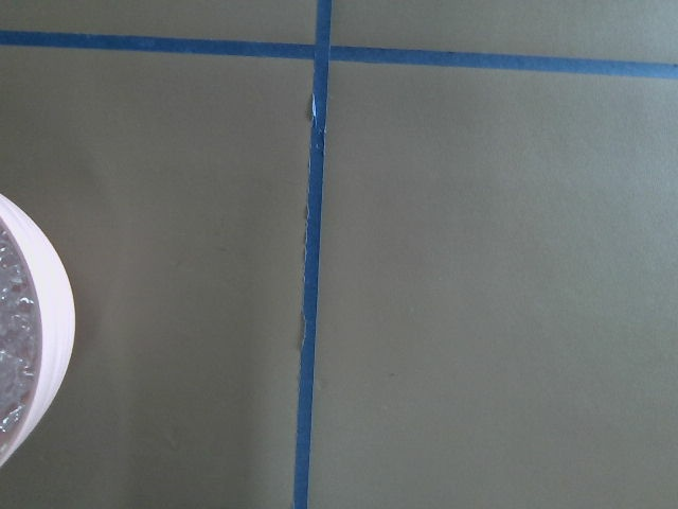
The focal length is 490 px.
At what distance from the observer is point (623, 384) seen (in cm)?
34.6

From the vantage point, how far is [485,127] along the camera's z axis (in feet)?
1.120

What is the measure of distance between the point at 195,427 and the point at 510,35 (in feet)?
1.149

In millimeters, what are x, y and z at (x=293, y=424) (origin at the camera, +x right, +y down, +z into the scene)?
(-32, 120, 343)

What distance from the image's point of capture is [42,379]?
0.253 metres

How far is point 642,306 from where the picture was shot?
1.134 ft

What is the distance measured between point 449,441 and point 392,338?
0.083 metres

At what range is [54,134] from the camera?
337mm

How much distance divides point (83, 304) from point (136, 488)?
13.4 cm

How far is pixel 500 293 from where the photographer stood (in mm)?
344

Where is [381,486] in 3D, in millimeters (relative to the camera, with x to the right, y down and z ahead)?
(29, 164, 345)

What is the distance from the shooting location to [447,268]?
34.3 cm

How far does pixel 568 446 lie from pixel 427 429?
10.1 centimetres

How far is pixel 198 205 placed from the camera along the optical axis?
340mm

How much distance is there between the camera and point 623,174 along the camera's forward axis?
1.127 feet

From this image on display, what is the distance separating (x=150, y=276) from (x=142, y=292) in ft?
0.041

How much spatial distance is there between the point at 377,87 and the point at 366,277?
5.19 inches

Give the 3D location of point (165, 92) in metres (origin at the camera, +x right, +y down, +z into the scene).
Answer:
(-0.120, -0.110, 0.338)
